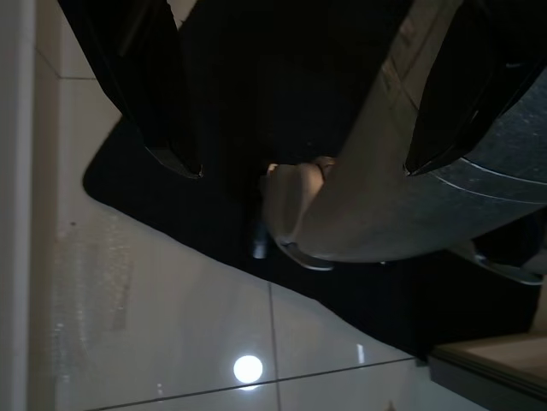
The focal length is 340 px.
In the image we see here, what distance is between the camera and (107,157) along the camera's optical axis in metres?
0.622

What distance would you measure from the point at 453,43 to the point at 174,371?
0.644m

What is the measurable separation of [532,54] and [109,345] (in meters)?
0.661

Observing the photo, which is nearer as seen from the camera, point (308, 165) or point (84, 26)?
point (84, 26)

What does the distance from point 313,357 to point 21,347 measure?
46.9cm

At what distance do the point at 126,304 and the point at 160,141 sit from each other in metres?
0.585

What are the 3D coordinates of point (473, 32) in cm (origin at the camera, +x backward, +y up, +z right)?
(-7.5, 4.0, 4.4)

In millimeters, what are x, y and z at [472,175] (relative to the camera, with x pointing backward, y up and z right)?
(-125, 13, 72)

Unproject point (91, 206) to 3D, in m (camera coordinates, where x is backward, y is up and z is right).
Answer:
(-0.601, 0.008, -0.331)

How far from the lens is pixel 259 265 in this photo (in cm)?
64.4

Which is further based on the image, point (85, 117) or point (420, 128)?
point (85, 117)

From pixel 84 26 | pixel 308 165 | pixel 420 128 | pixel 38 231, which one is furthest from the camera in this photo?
pixel 38 231

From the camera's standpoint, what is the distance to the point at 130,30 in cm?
6.4

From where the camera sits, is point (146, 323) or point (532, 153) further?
point (146, 323)

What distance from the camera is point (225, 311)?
2.046 ft

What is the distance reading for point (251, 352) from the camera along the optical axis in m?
0.626

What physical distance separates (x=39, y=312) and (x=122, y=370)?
0.166 meters

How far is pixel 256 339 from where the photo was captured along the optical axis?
631 millimetres

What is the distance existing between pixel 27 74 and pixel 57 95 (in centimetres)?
9.3

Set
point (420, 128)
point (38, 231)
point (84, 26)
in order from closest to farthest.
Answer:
point (84, 26) → point (420, 128) → point (38, 231)

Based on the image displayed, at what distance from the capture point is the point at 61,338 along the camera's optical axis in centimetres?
55.2

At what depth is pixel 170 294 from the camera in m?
0.606

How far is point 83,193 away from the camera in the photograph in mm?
604
